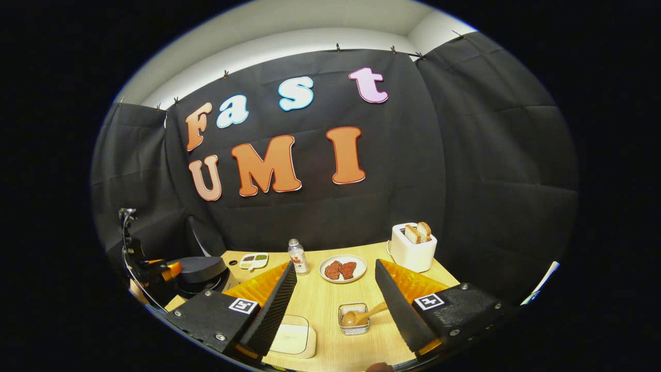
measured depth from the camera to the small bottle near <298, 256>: 23.6 in
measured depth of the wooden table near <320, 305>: 16.2 in
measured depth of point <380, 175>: 31.3 in
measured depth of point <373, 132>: 29.8 in
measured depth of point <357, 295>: 17.4 in
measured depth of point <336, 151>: 30.5 in
